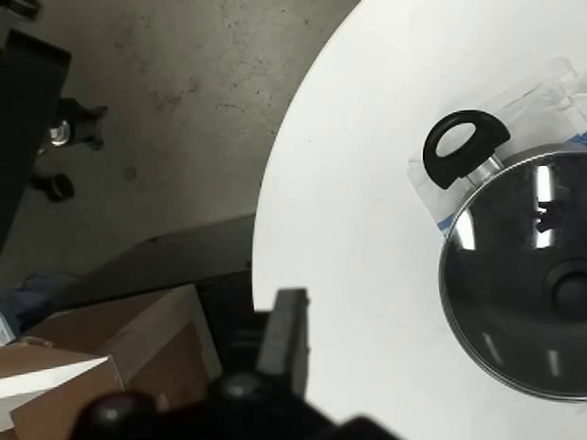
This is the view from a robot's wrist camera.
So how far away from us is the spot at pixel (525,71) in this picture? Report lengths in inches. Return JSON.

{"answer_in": 27.6}

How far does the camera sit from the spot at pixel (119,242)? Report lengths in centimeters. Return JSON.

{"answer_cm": 188.7}

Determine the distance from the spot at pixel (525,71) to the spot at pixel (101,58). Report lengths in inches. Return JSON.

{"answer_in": 51.5}

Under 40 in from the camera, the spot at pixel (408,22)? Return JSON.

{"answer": true}

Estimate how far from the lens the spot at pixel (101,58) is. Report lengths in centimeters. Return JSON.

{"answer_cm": 177.7}

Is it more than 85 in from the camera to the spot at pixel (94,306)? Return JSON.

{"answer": false}

